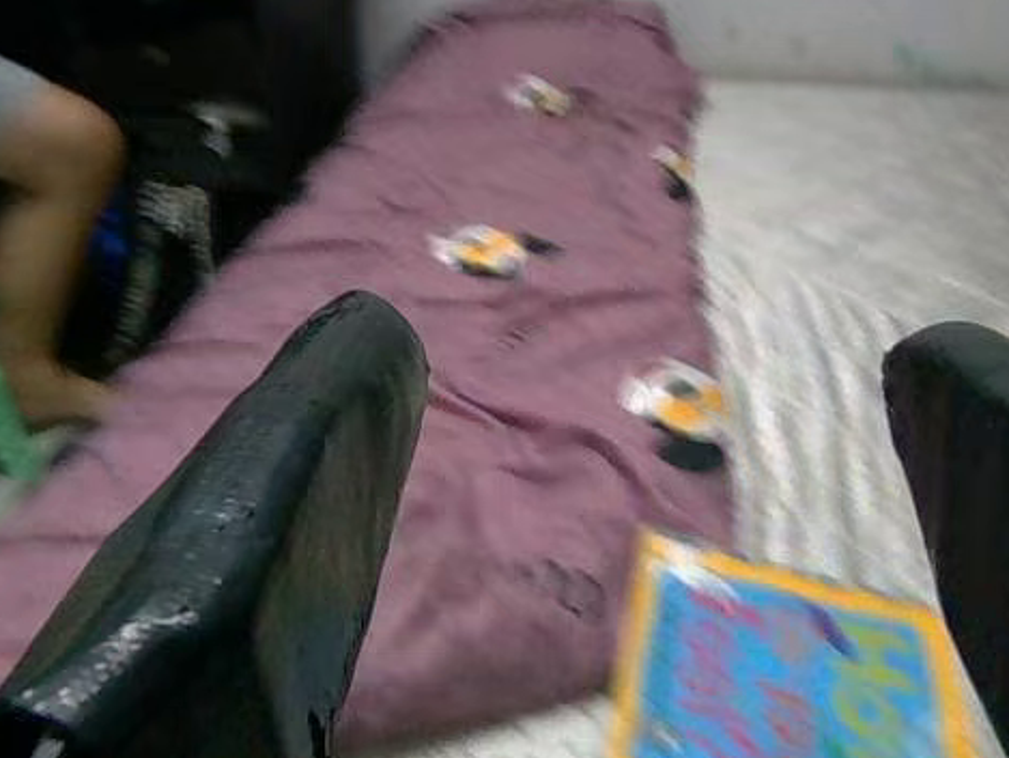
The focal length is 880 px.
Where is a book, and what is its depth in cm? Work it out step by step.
Pixel: (786, 696)
Edge pixels: (616, 670), (965, 707)
Span in pixels = √((965 − 616)² + (707 − 670)²) = 351 px
Real span ≈ 18.7 cm
Distance = focal length × real span ÷ span in pixels = 880 × 18.7 ÷ 351 = 46.9 cm
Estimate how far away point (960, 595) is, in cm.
8.7
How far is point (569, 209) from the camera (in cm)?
97.1
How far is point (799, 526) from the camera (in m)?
0.581
